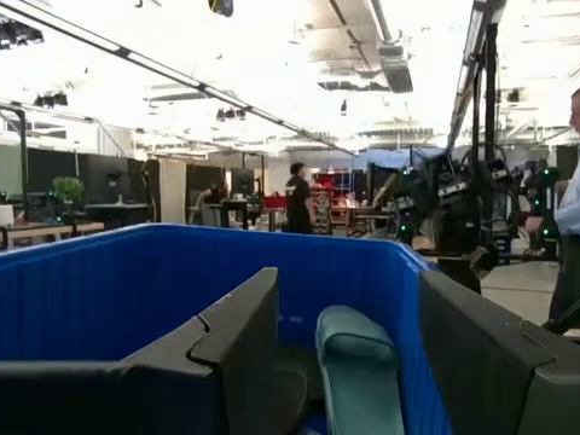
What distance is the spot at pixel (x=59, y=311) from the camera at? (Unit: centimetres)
45.2 centimetres.
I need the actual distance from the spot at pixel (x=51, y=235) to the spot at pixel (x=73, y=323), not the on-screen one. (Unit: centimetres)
375.0 centimetres.
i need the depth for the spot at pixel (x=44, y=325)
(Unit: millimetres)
427 millimetres.
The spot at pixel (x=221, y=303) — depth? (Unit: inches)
3.3 inches.
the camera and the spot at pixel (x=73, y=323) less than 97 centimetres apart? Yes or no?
Yes.
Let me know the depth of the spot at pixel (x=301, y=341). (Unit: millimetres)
648 millimetres.
